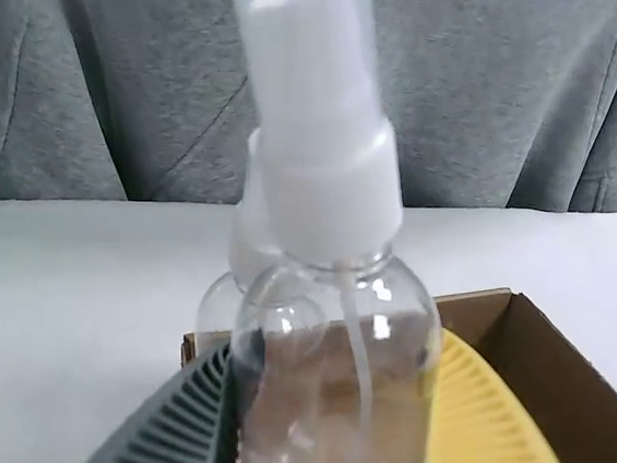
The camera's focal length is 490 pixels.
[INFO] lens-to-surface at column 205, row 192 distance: 39.7 cm
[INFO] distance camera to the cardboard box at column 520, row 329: 23.6 cm
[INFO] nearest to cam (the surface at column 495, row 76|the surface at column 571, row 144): The surface at column 495, row 76
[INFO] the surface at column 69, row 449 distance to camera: 21.9 cm
